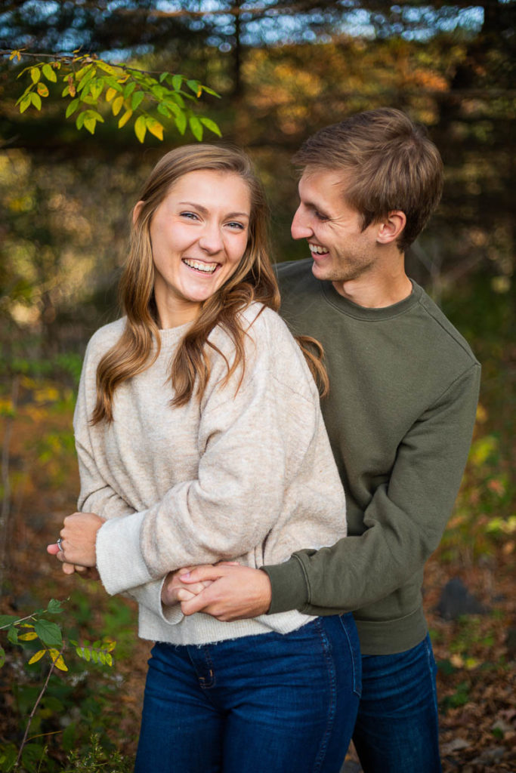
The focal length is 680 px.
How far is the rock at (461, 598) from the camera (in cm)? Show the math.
Endpoints: (450, 579), (483, 614)
Actual size ≈ 32.1 cm
Apparent size = √((483 - 450)² + (614 - 579)²) = 48 px
Distance from the camera = focal length × actual size / apparent size = 680 × 32.1 / 48 = 454.8 cm
